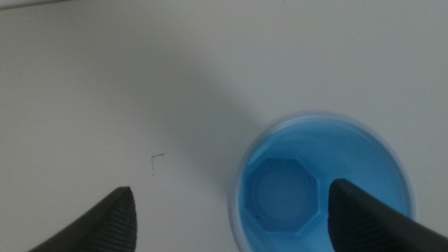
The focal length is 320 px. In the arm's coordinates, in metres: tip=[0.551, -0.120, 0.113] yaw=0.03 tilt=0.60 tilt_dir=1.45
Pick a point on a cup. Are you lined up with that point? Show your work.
Cup: pixel (318, 185)
Going straight down, the gripper lands at: (219, 206)
Error right in the image ≈ 0.061 m
Error up in the image ≈ 0.011 m
Image right, in the arm's axes = (cos(yaw), sin(yaw)) = (cos(0.03), sin(0.03)) = (1.000, 0.030)
Image up, in the arm's axes = (-sin(yaw), cos(yaw)) = (-0.030, 1.000)
Move = error right * image right + error up * image up = 0.061 * (1.000, 0.030) + 0.011 * (-0.030, 1.000) = (0.061, 0.013) m
Target = tip + move = (0.551, -0.120) + (0.061, 0.013) = (0.612, -0.107) m
Length of the move = sqrt(0.061^2 + 0.013^2) = 0.062 m
Lined up (within 0.02 m)? 0.062 >= 0.02, so no
